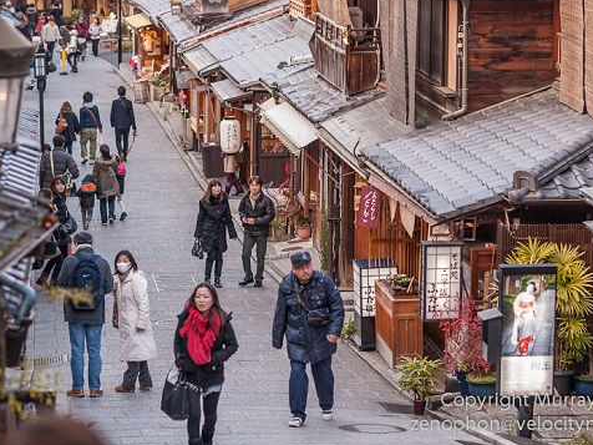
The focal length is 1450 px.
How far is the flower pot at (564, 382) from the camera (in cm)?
1600.0
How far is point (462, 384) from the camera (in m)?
16.000
